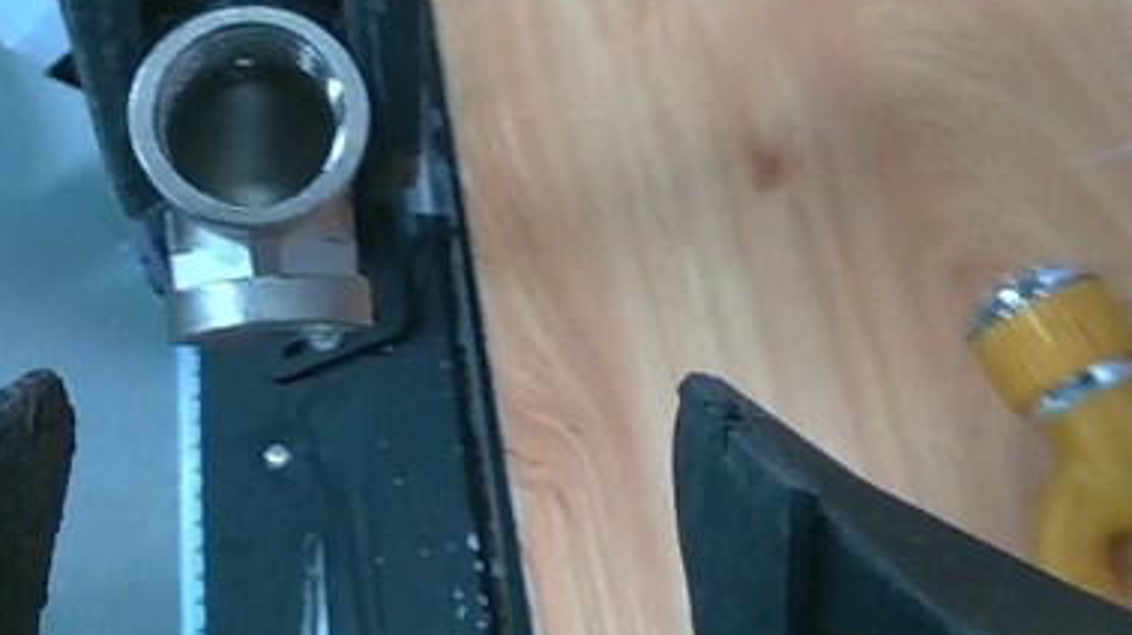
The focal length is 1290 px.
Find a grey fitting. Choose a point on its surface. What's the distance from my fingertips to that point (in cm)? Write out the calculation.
Where the fingertips would meet: at (377, 408), depth ≈ 14.9 cm
Grey fitting: at (250, 94), depth ≈ 14.8 cm
Ahead = object depth − fingertip depth = 14.8 − 14.9 = -0.1 cm
Right of the fingertips ≈ -1.5 cm
Down from the fingertips ≈ -3.6 cm
Total distance = √(ahead² + right² + down²) = √((-0.1)² + (-1.5)² + (-3.6)²) = 3.9 cm
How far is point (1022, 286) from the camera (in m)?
0.342
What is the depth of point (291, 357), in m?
0.521
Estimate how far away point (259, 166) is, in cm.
14.7
